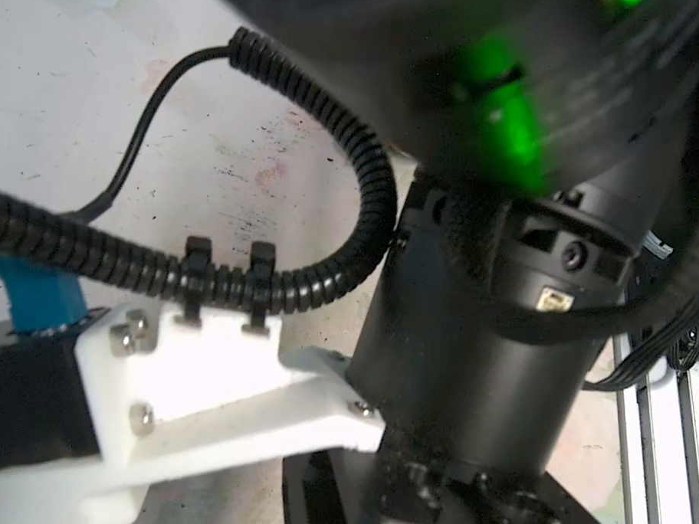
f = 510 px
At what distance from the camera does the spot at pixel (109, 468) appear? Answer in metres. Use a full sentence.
The estimated depth of the spot at pixel (109, 468) from the camera is 0.110 metres.
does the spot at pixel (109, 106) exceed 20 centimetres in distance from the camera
yes
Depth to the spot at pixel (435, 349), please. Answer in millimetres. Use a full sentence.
The distance between the lens and the spot at pixel (435, 349) is 119 millimetres.
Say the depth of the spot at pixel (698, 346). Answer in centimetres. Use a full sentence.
From where the picture was taken, the spot at pixel (698, 346) is about 34.5 centimetres away.
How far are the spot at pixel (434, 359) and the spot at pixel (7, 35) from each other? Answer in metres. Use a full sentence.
Going straight from the spot at pixel (434, 359) to the spot at pixel (7, 35) covers 0.515 metres.
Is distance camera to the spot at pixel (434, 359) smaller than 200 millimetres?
yes
